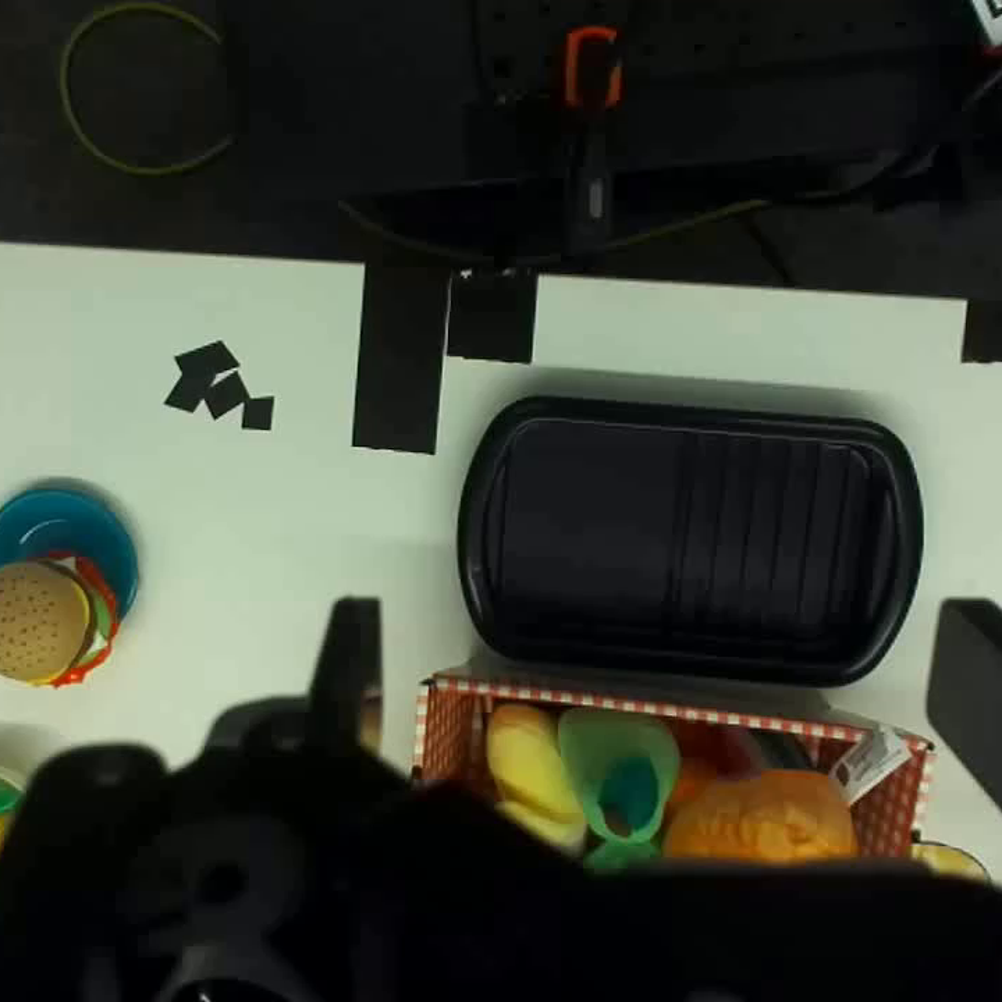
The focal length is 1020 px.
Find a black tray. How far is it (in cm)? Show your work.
Position in the image: (688, 540)
Edges: (460, 525), (919, 559)
Size in pixels = sqrt((919 - 460)**2 + (559 - 525)**2) = 460 px
Real size ~ 25.9 cm
Distance from the camera = focal length * real size / size in pixels = 1020 * 25.9 / 460 = 57.4 cm
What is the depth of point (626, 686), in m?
0.60
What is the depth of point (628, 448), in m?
0.59
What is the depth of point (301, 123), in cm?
57.1
